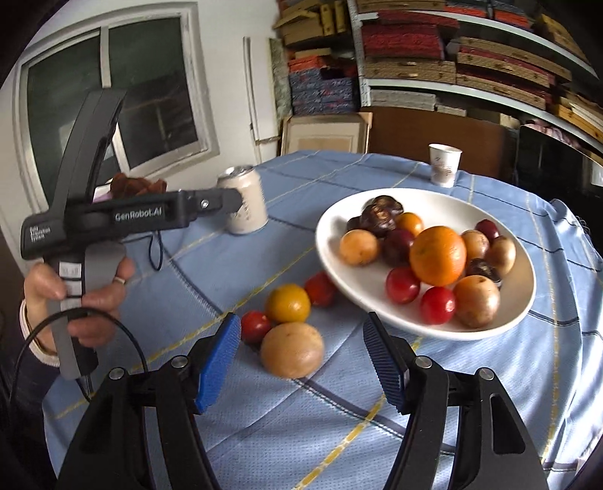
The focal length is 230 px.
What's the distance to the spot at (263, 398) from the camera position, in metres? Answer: 0.142 m
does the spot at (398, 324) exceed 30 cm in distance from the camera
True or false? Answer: false
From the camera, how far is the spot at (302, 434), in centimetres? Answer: 11.8 cm
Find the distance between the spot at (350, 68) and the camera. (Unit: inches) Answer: 46.4 in
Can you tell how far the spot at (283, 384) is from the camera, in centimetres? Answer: 15.1 cm
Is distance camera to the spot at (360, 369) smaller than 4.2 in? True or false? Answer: false
